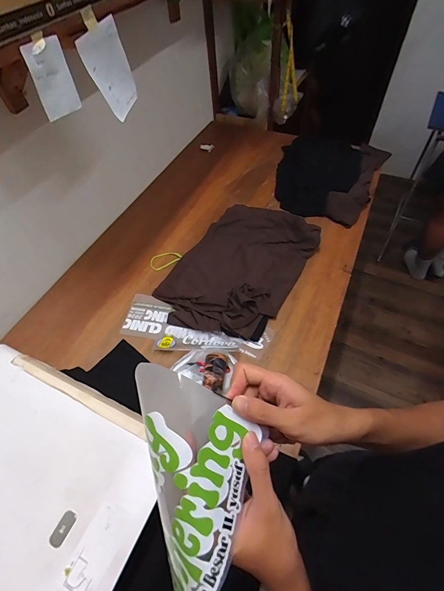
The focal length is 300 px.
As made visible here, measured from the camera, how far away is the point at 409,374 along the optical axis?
5.304 ft

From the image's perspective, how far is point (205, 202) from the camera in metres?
1.19

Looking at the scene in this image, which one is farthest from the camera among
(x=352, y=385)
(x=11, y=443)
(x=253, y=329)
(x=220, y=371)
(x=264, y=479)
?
(x=352, y=385)

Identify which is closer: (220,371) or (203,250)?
(220,371)

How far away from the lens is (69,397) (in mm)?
630

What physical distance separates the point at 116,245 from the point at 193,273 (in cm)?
40.6

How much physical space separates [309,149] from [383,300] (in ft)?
3.78

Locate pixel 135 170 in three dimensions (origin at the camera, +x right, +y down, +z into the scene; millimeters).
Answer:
(-378, -545, 1320)

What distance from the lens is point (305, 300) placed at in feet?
3.08

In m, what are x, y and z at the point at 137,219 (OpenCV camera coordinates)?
(-0.365, -0.325, 1.305)

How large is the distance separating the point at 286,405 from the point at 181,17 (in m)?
1.45

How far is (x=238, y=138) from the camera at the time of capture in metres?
1.50

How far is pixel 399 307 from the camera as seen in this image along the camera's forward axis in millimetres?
1917

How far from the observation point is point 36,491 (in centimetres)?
53.8

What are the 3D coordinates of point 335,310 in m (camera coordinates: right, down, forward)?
(0.350, 0.045, 0.935)

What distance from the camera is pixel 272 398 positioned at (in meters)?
0.31

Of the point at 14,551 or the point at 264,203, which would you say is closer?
the point at 14,551

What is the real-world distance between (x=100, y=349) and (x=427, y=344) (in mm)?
1768

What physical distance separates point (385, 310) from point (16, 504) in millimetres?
1962

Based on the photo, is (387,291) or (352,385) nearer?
(352,385)

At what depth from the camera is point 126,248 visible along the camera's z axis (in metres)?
1.19

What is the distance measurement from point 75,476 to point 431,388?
1.69 m

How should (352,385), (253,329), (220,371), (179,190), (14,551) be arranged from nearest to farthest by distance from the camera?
(14,551) < (220,371) < (253,329) < (179,190) < (352,385)
